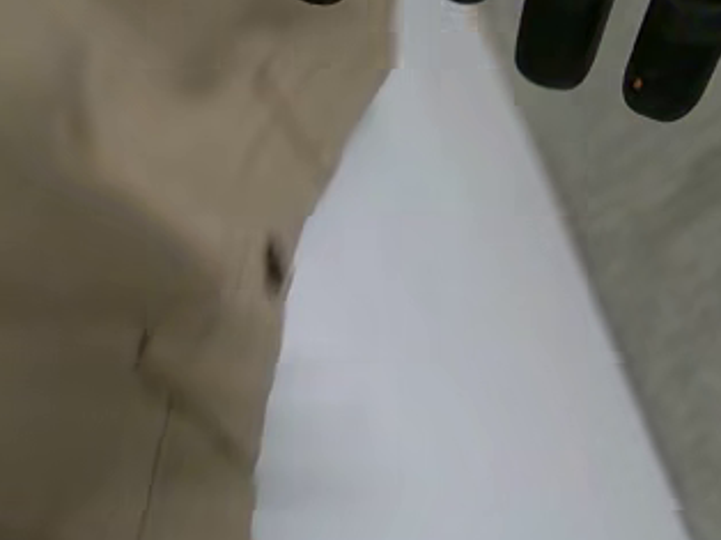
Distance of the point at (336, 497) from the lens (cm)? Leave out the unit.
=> 32.0
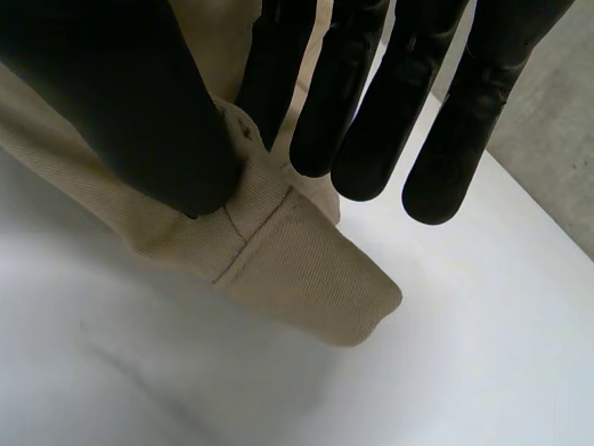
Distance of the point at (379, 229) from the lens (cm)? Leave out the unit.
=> 25.0
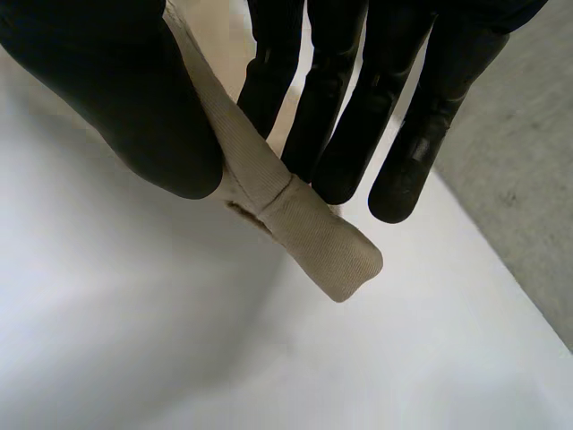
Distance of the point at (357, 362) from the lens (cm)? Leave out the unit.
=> 30.3
